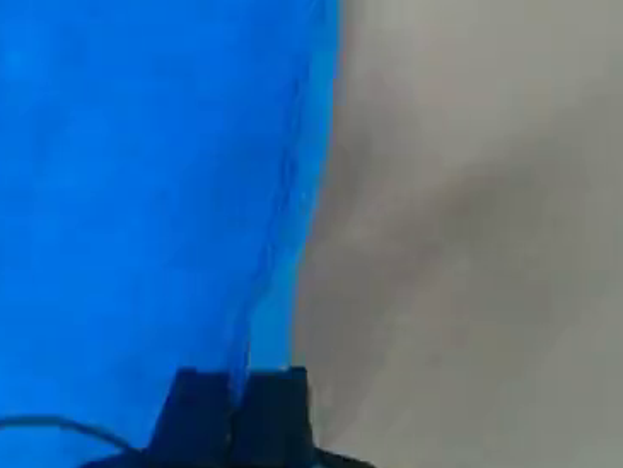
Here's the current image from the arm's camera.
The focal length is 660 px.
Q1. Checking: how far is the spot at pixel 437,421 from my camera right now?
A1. Roughly 336mm

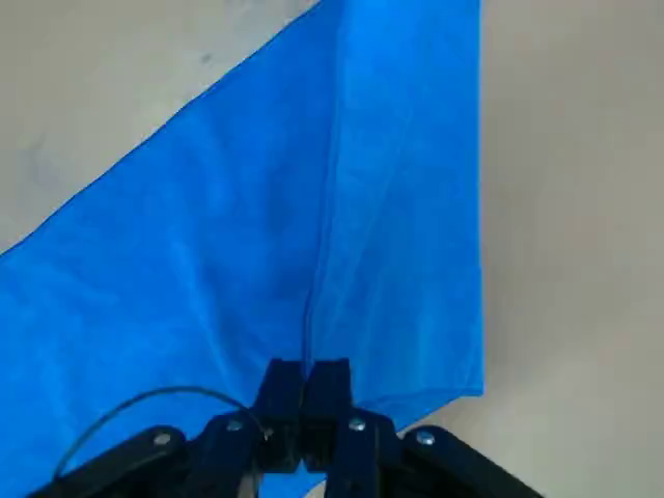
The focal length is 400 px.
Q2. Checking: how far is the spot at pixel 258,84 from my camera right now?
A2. Roughly 295mm

